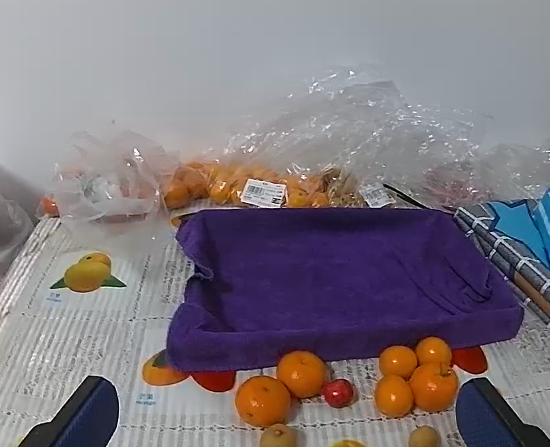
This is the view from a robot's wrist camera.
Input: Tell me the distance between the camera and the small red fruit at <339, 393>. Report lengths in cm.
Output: 29.8 centimetres
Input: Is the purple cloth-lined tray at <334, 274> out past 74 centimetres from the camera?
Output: no
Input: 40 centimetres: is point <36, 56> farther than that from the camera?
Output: yes
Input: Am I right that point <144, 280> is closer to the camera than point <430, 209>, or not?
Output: yes
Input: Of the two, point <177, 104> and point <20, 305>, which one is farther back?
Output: point <177, 104>
